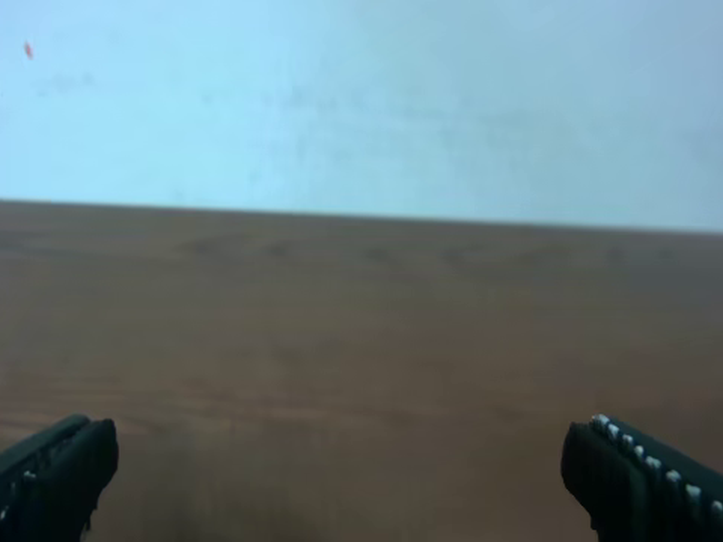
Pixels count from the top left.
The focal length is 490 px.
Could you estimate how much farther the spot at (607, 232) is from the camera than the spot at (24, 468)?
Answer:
By about 0.662 m.
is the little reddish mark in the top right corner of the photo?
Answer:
no, the little reddish mark is near the top left corner.
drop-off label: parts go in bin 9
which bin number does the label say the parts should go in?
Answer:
the label says they go in bin 9.
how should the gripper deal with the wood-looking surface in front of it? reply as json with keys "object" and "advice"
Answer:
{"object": "wood-looking surface", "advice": "move in slowly and keep the fingertips from scraping it"}
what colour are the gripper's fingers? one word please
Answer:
black
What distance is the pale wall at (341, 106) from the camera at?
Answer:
Roughly 0.575 m.
